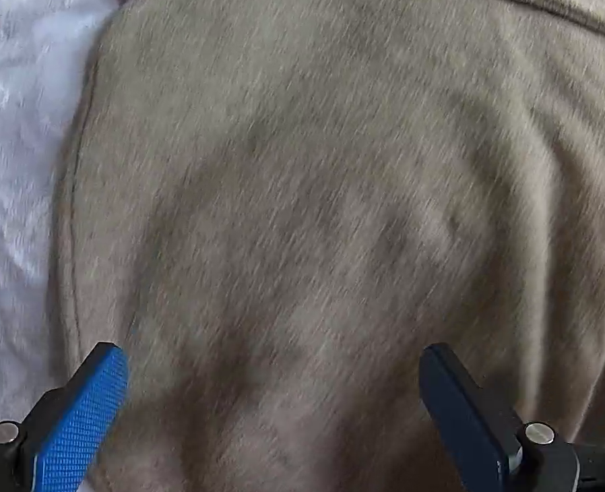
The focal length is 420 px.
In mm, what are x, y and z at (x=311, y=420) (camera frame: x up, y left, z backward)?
(-66, -4, -148)

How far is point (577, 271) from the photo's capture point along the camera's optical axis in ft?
0.478

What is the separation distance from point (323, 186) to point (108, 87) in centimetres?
10.5

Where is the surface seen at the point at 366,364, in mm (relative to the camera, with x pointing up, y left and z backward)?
(-44, -24, -149)

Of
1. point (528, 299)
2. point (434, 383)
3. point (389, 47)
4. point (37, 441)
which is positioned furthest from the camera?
point (389, 47)

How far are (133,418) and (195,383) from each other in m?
0.032

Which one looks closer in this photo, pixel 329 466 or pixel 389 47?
pixel 329 466

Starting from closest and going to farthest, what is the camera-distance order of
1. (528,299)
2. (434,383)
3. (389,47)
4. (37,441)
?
(37,441)
(434,383)
(528,299)
(389,47)

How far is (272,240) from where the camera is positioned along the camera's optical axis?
0.505 feet

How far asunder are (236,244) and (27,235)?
3.78 inches

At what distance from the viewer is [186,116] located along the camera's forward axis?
6.39 inches

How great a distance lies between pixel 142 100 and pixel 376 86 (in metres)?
0.102

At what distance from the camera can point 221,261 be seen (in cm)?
15.3

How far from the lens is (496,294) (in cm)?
14.6

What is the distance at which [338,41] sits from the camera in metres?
0.174

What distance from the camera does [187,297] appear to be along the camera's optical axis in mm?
152

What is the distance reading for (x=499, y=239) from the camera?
14.9 cm

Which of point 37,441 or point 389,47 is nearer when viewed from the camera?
point 37,441

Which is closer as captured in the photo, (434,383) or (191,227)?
(434,383)

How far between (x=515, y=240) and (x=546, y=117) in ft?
0.224

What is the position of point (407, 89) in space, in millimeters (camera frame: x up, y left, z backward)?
(68, -47, -169)

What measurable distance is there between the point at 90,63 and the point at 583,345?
0.258 m

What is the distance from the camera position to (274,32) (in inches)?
6.79
